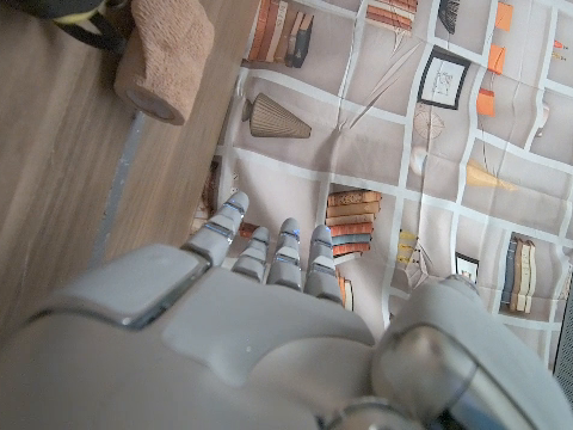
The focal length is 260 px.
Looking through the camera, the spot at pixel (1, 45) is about 13.2 cm away.
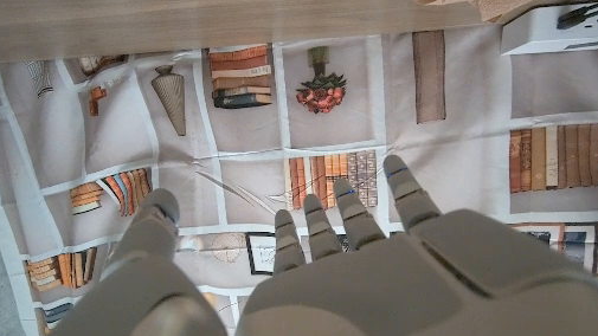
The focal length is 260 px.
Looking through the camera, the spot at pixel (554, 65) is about 47.1 cm away.
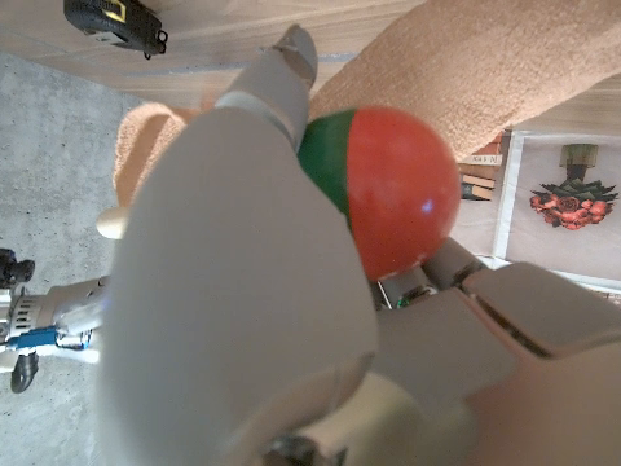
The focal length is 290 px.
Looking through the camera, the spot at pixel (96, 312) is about 23.9 cm away.
